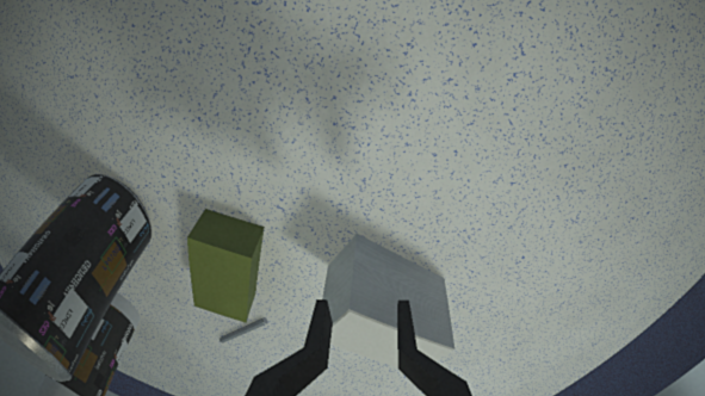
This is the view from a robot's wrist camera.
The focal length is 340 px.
[request] How far forward is the block at [224, 264], measured from the fingertips along where the gripper points?
a: 4 cm
b: 17 cm
c: 8 cm
d: 2 cm
[reply] a: 4 cm
[request] lateral delta fingertips to pixel [278, 212]
a: 5 cm right
b: 5 cm left
[reply] b: 5 cm left
[request] how far sideways is the driver bit at [243, 329] from the tool tip
a: 11 cm left
b: 11 cm right
[reply] a: 11 cm left
[request] does the gripper need to shift left to line up with the can at [68, 276]
a: Yes
b: No
[reply] a: Yes
[request] how much left or right till im lined up with the block at [224, 264]
a: 8 cm right
b: 8 cm left
[reply] b: 8 cm left
[request] Along the gripper's pointing direction, how far is the fingertip plane from the driver bit at [243, 329]?
a: 3 cm
b: 6 cm
[reply] b: 6 cm
